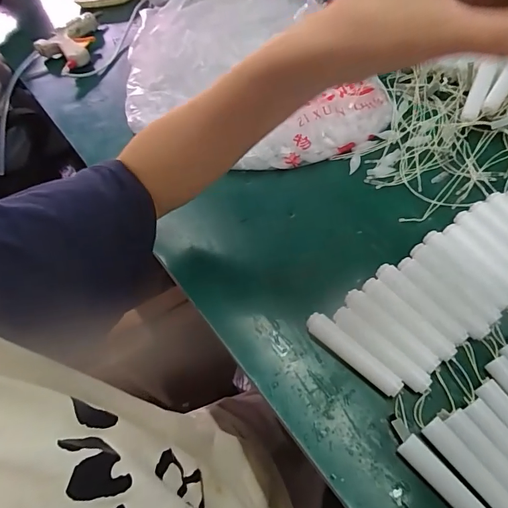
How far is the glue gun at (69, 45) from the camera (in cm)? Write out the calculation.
Opposite edges: (36, 50), (95, 16)
Real size ≈ 12.3 cm
Size in pixels = √((95 − 36)² + (50 − 16)²) = 68 px
Focal length ≈ 400 px
Depth = focal length × real size ÷ size in pixels = 400 × 12.3 ÷ 68 = 72.4 cm
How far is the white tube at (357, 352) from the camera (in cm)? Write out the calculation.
Opposite edges: (309, 317), (399, 391)
Real size ≈ 9.6 cm
Size in pixels = √((399 − 309)² + (391 − 317)²) = 117 px
Depth = focal length × real size ÷ size in pixels = 400 × 9.6 ÷ 117 = 32.8 cm
